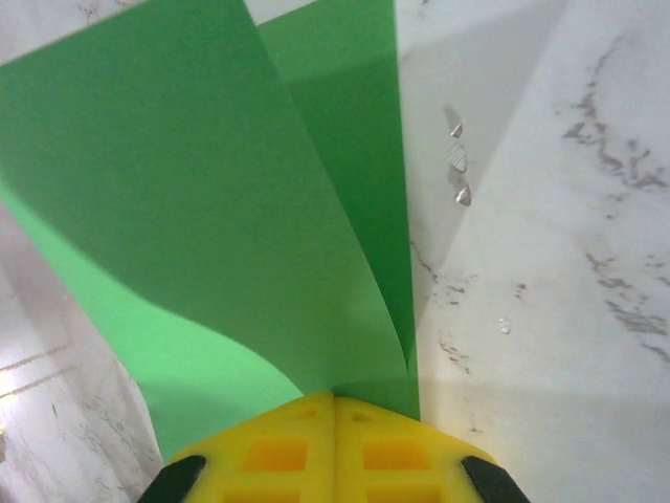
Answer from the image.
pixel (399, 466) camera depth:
0.070 metres.
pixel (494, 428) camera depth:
0.064 metres.
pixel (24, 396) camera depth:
0.219 metres.
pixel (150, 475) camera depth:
0.147 metres.
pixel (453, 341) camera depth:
0.064 metres.
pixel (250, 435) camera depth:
0.070 metres.
